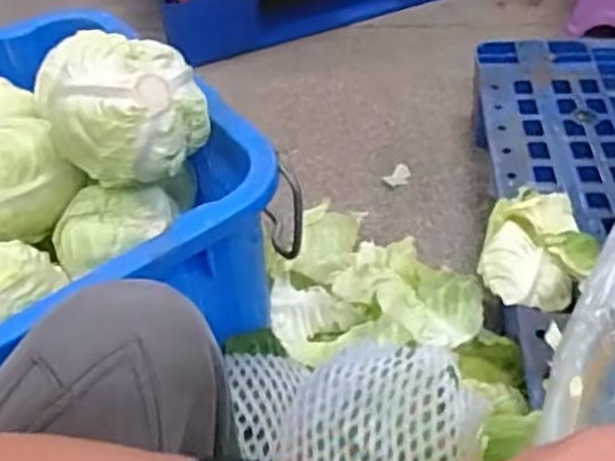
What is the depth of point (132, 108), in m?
0.606
